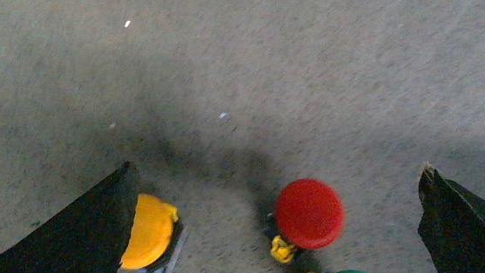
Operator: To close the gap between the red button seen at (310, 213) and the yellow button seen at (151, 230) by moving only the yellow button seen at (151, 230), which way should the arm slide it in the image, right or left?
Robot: Right
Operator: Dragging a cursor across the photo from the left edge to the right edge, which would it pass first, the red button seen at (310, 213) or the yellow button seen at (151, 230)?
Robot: The yellow button
